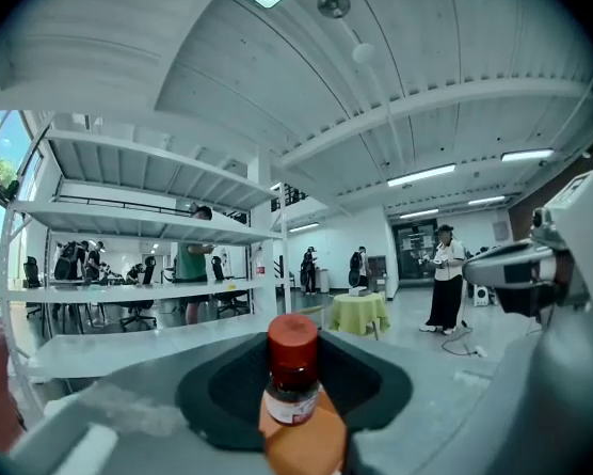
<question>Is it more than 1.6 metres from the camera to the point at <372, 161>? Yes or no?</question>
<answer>Yes</answer>
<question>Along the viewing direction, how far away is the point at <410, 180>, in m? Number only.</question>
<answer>2.36</answer>
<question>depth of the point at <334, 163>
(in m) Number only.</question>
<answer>2.68</answer>
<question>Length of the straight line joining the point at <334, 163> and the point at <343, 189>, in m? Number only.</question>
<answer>1.06</answer>
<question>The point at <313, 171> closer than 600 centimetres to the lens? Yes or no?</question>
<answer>Yes</answer>
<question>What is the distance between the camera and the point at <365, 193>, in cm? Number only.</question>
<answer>351</answer>
